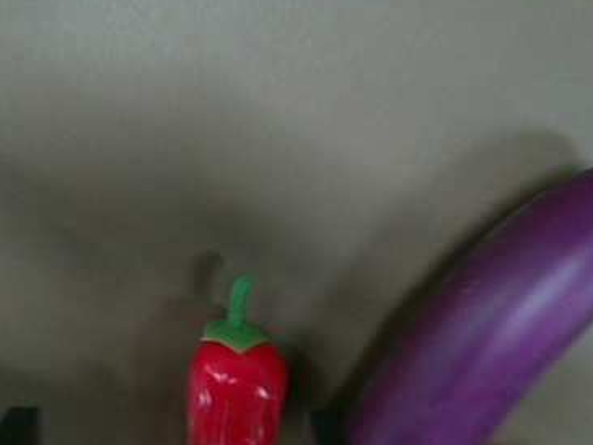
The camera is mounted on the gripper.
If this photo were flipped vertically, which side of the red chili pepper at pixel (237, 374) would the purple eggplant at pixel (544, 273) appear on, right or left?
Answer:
right
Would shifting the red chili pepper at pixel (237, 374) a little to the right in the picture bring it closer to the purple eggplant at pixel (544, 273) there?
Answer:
yes
